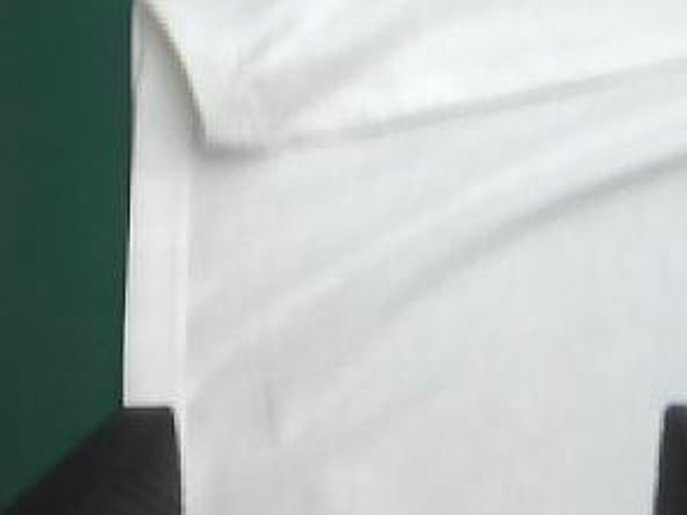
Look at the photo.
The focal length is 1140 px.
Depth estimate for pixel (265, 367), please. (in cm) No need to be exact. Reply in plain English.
The distance from the camera to pixel (265, 367) is 42 centimeters.

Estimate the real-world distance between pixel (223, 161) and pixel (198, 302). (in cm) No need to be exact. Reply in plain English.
As the crow flies, pixel (223, 161) to pixel (198, 302) is 6 centimeters.

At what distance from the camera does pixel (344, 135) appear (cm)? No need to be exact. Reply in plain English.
The depth of pixel (344, 135) is 44 centimeters.

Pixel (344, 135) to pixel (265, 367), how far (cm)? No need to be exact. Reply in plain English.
The direct distance between pixel (344, 135) and pixel (265, 367) works out to 10 centimeters.

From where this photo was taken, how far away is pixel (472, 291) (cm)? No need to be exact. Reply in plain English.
Seen from the camera, pixel (472, 291) lies at a depth of 42 centimeters.

